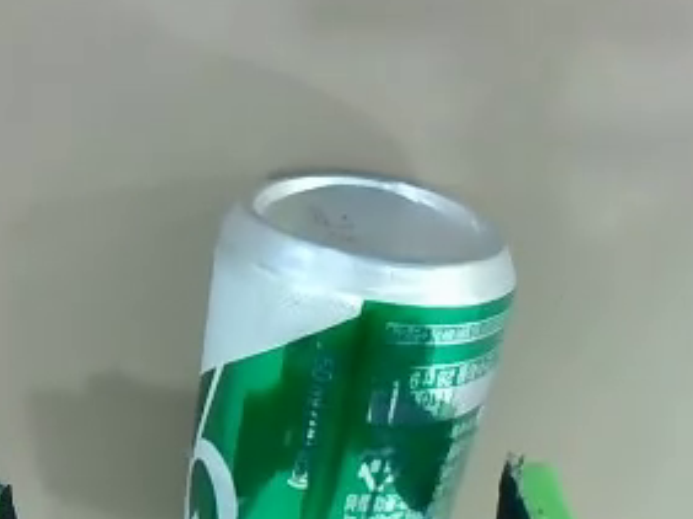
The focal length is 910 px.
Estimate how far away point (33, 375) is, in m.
0.194
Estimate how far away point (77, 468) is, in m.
0.200
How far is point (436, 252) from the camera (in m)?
0.139
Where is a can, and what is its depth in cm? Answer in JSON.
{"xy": [362, 289], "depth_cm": 13.1}
